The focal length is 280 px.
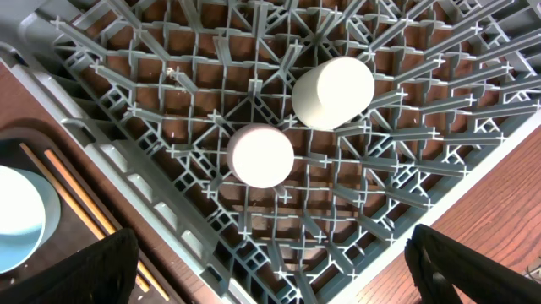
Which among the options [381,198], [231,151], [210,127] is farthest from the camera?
[381,198]

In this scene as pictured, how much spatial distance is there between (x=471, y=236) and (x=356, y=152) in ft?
0.696

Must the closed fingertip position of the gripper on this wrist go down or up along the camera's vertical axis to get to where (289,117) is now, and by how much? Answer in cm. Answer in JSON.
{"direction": "up", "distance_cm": 7.6}

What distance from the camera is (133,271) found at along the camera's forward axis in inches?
3.66

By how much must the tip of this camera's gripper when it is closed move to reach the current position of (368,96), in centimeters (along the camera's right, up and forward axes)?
(9.6, 8.6, 16.6)

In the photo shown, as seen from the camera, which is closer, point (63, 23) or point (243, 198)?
point (63, 23)

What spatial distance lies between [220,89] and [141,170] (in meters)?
0.132

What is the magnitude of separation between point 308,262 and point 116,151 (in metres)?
0.272

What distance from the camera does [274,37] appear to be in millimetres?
341

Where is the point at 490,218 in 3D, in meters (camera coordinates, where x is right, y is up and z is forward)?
(0.316, -0.096, 0.385)

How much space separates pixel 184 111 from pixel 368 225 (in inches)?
10.86

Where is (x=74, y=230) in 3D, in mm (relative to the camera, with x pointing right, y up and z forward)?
(-244, -100, 342)

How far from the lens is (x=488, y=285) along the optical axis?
6.2cm

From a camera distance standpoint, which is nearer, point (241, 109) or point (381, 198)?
point (241, 109)

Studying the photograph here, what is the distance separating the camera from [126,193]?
0.826 feet

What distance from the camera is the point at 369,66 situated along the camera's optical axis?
0.353m

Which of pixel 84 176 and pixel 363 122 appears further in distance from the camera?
pixel 84 176

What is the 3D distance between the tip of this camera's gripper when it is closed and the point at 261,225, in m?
0.270

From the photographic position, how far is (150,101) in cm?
34.5

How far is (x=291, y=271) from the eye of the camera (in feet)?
1.187

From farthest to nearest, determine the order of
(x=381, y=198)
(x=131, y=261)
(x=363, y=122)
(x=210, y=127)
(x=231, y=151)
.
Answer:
(x=381, y=198) > (x=210, y=127) > (x=363, y=122) > (x=231, y=151) > (x=131, y=261)

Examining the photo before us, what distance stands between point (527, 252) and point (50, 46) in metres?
0.686

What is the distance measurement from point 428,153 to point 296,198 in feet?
0.619

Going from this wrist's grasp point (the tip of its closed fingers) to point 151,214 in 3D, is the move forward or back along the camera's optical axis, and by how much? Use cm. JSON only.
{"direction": "forward", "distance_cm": 16.0}

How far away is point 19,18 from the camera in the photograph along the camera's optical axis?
0.908 feet

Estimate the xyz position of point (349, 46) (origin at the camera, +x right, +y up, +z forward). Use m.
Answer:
(0.102, 0.132, 0.344)

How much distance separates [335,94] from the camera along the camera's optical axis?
0.258 m
